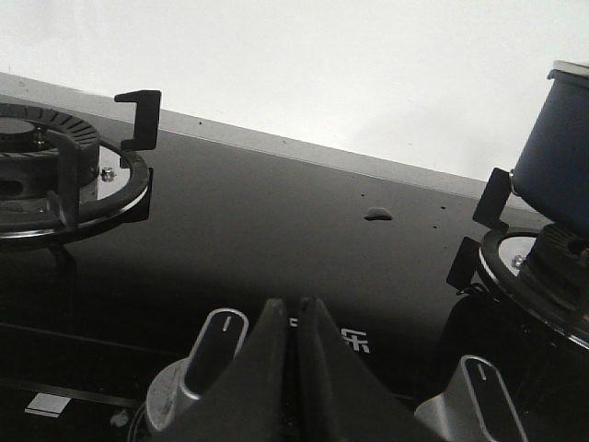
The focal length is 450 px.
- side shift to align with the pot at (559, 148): 0.17 metres to the right
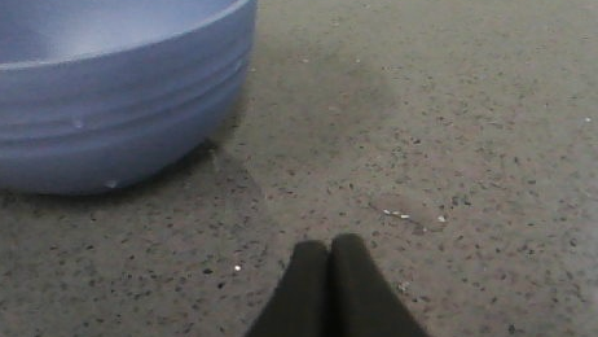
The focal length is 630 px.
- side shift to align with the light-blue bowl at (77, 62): 0.08 metres to the left
